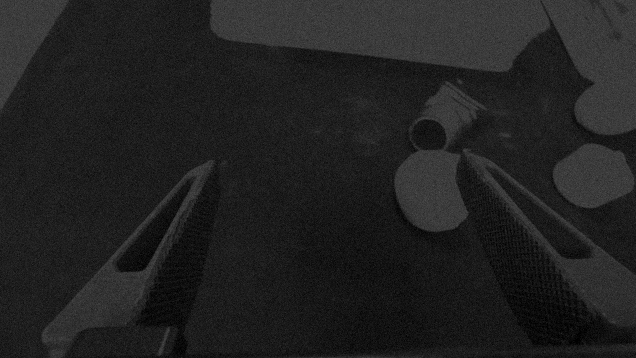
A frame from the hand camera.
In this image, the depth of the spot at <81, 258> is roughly 25.0 cm.
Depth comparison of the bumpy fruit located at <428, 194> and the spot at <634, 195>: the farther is the spot at <634, 195>.
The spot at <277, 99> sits 35.5 cm from the camera.
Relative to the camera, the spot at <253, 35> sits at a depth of 38.5 cm.
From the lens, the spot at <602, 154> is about 32.8 cm away.
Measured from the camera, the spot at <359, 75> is 39.1 cm away.
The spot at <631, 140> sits 40.0 cm from the camera.
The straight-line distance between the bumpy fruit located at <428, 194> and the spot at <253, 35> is 27.4 cm.
